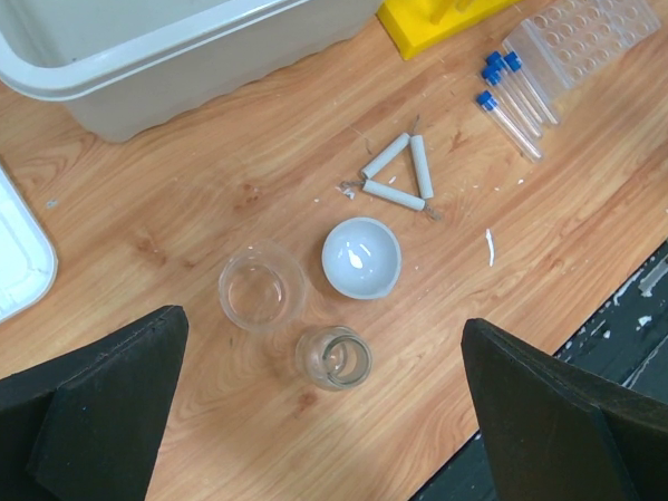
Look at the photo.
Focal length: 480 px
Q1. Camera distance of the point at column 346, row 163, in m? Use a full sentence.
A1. The point at column 346, row 163 appears at a camera distance of 0.414 meters.

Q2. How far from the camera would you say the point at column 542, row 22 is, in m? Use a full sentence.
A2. In camera coordinates, the point at column 542, row 22 has a depth of 0.453 meters.

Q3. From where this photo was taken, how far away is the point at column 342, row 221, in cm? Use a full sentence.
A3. The distance between the lens and the point at column 342, row 221 is 40.6 centimeters.

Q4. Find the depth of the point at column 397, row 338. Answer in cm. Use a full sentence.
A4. The depth of the point at column 397, row 338 is 40.1 centimeters.

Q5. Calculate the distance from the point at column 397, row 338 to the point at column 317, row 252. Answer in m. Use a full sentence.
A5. As the crow flies, the point at column 397, row 338 to the point at column 317, row 252 is 0.098 meters.

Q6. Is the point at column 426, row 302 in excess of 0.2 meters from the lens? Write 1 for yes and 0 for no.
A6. 1

